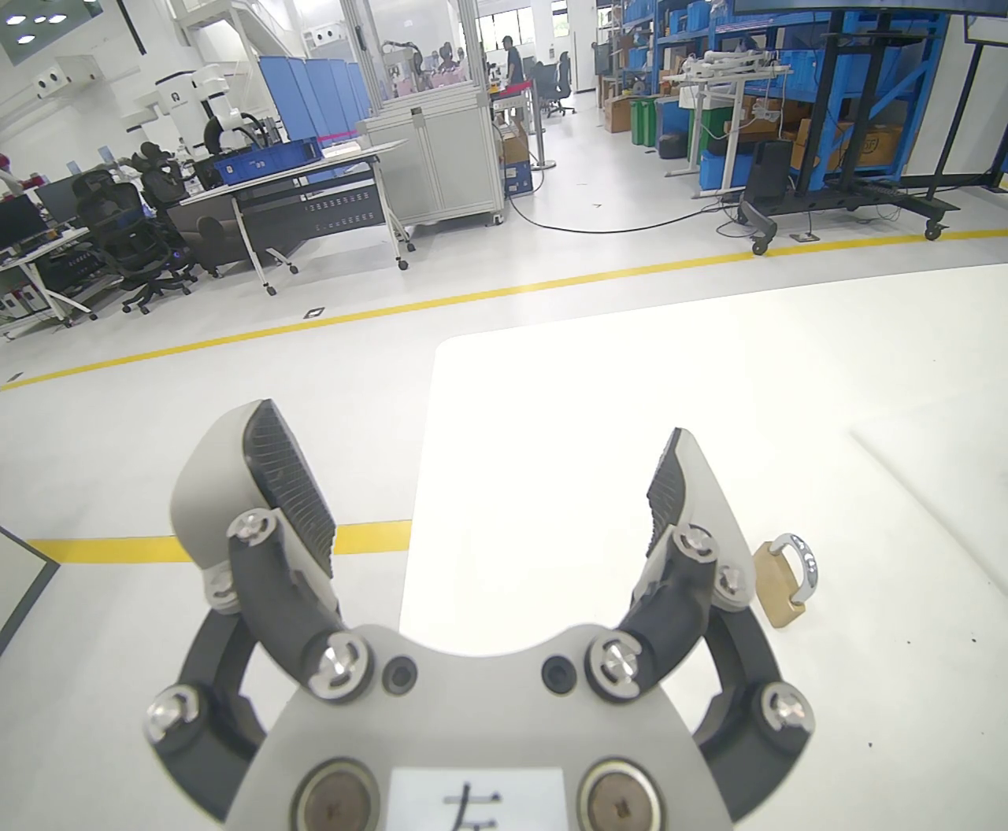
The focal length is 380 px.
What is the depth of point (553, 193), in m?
3.441
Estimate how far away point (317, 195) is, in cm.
265.4
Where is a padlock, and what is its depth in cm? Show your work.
Pixel: (779, 586)
Opposite edges: (770, 541), (802, 613)
Span in pixels = sqrt((802 - 770)**2 + (613 - 541)**2) = 79 px
True span ~ 4.4 cm
Depth = focal length * true span / span in pixels = 380 * 4.4 / 79 = 21.2 cm
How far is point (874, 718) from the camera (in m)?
0.188
